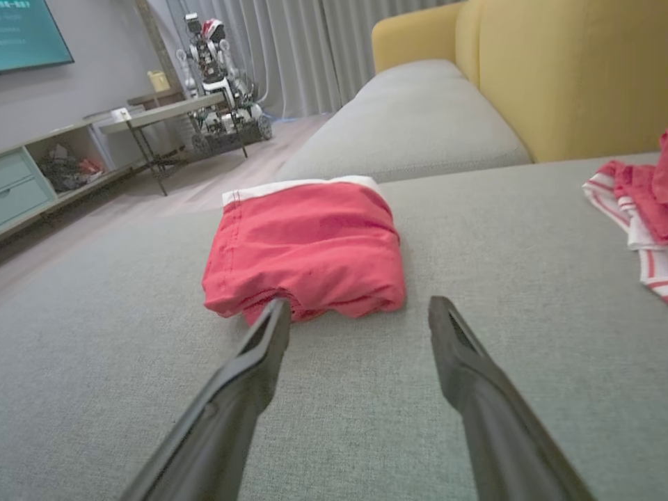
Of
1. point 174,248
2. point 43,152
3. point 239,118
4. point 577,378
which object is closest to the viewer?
point 577,378

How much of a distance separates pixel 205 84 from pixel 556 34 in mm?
2867

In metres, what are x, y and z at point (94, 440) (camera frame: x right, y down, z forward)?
(-0.165, 0.131, 0.242)

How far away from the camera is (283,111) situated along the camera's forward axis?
4.024m

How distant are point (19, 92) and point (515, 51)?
113.06 inches

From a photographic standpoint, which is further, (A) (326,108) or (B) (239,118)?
(A) (326,108)

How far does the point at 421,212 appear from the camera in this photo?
1.205ft

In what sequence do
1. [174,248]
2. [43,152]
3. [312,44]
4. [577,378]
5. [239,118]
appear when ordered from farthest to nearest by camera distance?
[312,44], [239,118], [43,152], [174,248], [577,378]

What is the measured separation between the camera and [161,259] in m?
0.433

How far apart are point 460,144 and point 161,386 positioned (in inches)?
25.37

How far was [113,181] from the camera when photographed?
292.3 centimetres

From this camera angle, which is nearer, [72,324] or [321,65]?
[72,324]

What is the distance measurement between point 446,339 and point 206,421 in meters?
0.059

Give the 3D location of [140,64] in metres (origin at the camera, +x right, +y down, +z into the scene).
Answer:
(-1.764, -1.703, 3.215)

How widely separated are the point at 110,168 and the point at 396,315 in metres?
2.796

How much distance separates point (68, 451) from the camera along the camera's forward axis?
242 millimetres

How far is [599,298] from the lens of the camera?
0.724ft

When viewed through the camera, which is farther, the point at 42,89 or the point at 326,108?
the point at 326,108

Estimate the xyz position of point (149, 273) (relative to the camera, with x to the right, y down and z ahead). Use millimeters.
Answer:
(-211, 27, 406)

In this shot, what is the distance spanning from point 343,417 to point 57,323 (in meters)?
0.338

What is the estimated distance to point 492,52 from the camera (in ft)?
3.519

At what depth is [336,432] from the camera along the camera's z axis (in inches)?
7.86

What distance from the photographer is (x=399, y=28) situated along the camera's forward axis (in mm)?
2522
